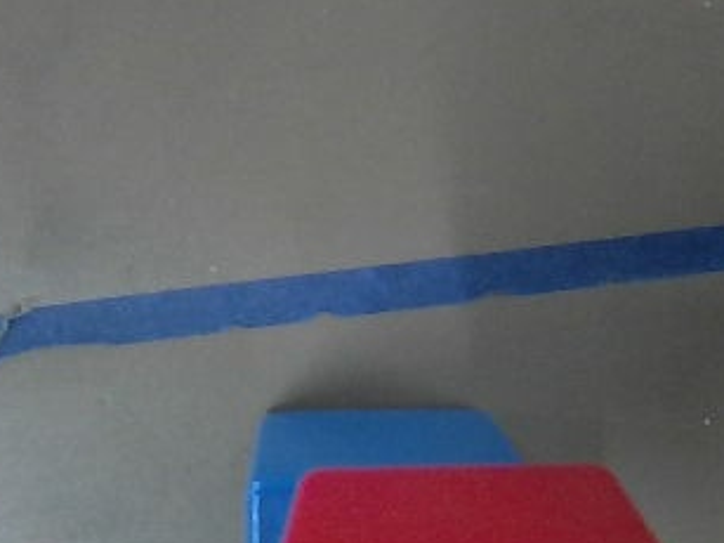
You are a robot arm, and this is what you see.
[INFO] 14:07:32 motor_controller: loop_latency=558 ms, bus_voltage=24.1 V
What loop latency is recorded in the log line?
The recorded loop latency is 558 ms.

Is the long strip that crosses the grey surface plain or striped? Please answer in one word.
Plain

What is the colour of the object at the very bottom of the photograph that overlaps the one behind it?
The overlapping object at the bottom of the photograph is red.

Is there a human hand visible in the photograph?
No, there is no human hand visible in the photograph.

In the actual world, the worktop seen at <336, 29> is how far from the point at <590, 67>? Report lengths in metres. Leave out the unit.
0.052

